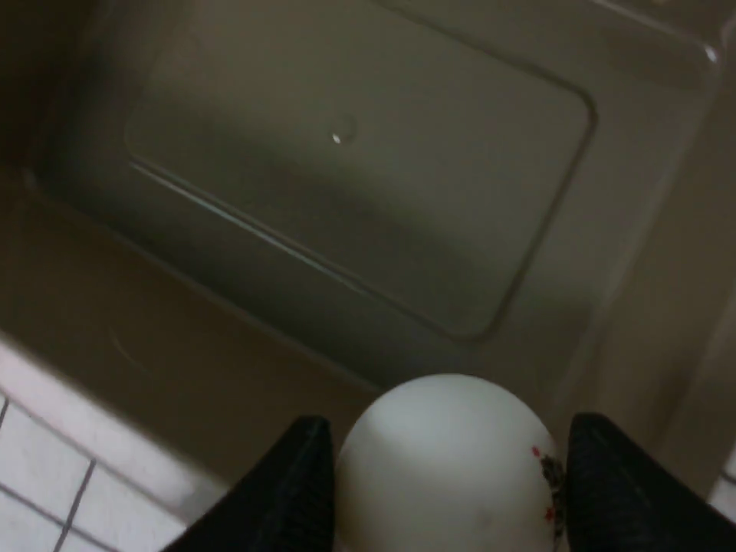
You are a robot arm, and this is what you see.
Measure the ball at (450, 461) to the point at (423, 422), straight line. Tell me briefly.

roughly 0.8 centimeters

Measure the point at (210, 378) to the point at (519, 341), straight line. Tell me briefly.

roughly 10.5 centimeters

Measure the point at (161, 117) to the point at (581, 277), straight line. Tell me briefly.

roughly 17.9 centimeters

